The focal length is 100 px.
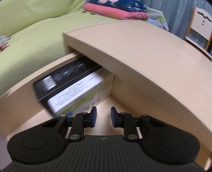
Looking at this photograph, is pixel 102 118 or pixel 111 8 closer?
pixel 102 118

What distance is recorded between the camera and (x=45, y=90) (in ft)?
0.394

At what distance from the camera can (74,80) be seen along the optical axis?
0.449 ft

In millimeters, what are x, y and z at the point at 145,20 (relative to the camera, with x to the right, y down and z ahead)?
(386, -618, 729)

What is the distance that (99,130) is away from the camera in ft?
0.533

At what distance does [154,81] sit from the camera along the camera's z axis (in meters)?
0.083

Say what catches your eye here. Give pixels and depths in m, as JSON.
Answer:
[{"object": "black box", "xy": [63, 79], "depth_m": 0.135}, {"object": "white box", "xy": [78, 96], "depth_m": 0.121}]

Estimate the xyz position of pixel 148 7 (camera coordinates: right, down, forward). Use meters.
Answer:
(0.644, -1.133, 0.987)

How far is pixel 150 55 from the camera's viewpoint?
0.377ft

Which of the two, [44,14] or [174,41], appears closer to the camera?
[174,41]

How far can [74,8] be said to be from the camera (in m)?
0.714

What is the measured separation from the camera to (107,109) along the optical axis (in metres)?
0.194

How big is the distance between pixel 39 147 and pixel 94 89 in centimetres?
11.0

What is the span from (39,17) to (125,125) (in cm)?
92.0

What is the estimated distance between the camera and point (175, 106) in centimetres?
7.4

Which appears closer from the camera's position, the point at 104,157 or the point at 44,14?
the point at 104,157

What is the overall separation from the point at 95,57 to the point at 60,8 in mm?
895

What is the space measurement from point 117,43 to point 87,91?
0.259 feet
